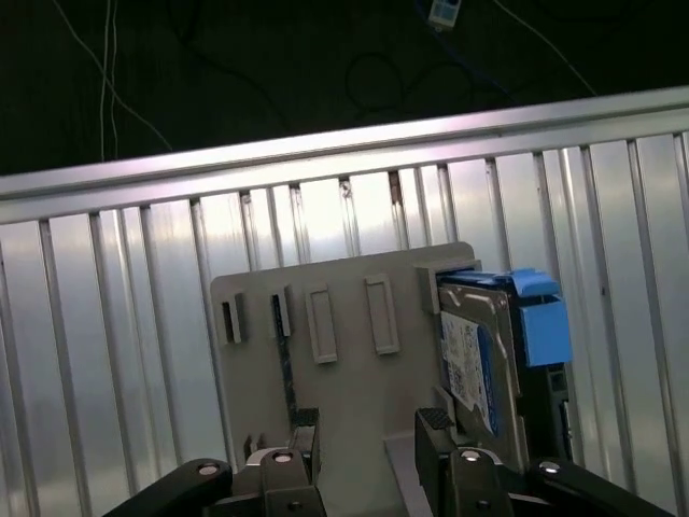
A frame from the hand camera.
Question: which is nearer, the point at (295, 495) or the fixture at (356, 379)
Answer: the point at (295, 495)

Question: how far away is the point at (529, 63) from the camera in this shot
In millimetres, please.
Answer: 1185 mm

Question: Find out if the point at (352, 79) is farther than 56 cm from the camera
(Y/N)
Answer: Y

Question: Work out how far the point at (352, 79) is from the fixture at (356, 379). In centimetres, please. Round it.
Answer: 103 cm

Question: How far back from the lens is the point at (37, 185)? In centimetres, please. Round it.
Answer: 33 cm

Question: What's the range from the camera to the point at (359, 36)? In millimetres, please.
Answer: 1168 mm

